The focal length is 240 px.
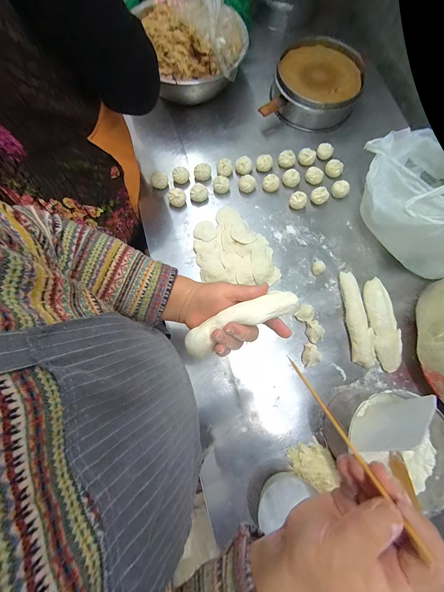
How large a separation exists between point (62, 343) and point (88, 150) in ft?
1.31

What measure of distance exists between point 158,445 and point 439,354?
50.9 centimetres

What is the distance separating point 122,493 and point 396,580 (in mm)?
188

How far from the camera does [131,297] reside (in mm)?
296

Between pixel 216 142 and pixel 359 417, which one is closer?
pixel 359 417

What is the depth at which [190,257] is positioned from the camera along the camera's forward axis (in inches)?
22.26

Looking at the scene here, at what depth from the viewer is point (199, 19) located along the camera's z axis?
22.14 inches

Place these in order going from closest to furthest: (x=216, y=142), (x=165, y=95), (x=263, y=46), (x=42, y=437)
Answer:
1. (x=42, y=437)
2. (x=165, y=95)
3. (x=216, y=142)
4. (x=263, y=46)

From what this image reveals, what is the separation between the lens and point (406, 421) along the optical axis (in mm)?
363

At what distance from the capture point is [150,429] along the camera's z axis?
8.70 inches

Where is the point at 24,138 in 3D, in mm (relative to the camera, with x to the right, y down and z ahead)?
(-305, -243, 368)

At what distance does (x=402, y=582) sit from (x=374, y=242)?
590 mm

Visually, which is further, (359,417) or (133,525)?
(359,417)

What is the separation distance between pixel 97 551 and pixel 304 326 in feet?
1.56

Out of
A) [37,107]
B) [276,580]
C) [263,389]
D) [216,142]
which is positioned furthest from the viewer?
[216,142]

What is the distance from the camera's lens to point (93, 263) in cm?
27.7

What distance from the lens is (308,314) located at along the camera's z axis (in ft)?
1.69

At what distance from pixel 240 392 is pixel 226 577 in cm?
30.0

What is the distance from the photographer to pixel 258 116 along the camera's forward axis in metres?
0.66

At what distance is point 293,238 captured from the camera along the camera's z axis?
1.912 ft

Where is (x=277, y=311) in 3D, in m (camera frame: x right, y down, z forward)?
(0.067, 0.019, 0.288)

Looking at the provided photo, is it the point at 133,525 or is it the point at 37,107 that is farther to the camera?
the point at 37,107

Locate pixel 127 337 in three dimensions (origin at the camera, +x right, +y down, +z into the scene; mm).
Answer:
(-98, 43, 248)
